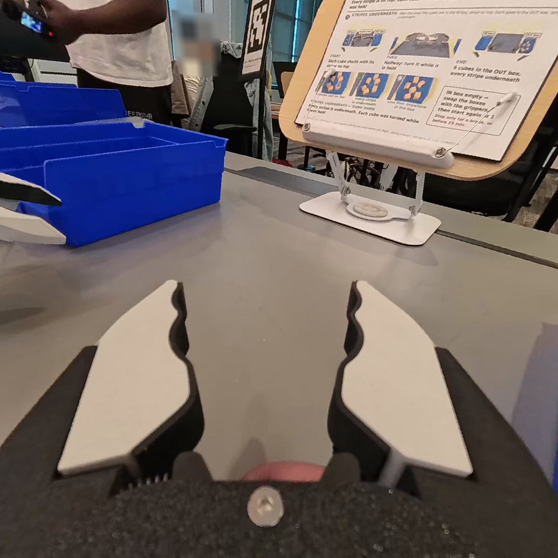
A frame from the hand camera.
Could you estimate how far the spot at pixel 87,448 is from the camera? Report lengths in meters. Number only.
0.057
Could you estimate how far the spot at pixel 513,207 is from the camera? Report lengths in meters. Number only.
1.405
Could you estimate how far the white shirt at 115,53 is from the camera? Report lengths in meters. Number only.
1.096
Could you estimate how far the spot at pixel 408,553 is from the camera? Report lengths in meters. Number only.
0.041
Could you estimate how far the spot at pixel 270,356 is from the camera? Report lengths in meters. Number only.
0.241
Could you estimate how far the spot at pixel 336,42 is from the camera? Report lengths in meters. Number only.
0.471
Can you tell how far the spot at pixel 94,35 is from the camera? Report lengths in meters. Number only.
1.059
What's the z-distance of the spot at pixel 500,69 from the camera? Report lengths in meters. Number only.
0.369
